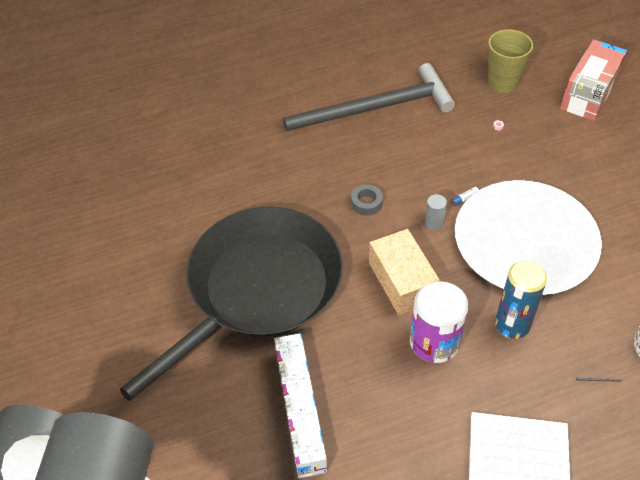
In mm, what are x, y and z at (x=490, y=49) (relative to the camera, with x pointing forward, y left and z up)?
(1478, -307, 343)

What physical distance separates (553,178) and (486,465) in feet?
1.799

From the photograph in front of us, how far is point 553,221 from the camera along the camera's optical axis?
1.347 meters

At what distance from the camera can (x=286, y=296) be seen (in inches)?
50.02

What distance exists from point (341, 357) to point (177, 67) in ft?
2.359

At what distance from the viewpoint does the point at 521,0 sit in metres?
1.707

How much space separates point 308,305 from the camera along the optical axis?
1.259 meters

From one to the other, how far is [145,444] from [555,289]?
0.757 m

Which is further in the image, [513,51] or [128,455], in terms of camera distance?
[513,51]

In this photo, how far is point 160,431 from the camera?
114.4 centimetres

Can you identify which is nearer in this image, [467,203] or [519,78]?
[467,203]

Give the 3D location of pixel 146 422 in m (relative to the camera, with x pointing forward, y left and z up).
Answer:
(1.153, 0.244, -0.257)

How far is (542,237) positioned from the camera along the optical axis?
4.355 feet

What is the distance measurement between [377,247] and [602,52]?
1.980 feet

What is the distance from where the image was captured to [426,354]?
1182 mm

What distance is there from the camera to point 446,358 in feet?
3.897

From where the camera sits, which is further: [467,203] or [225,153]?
[225,153]
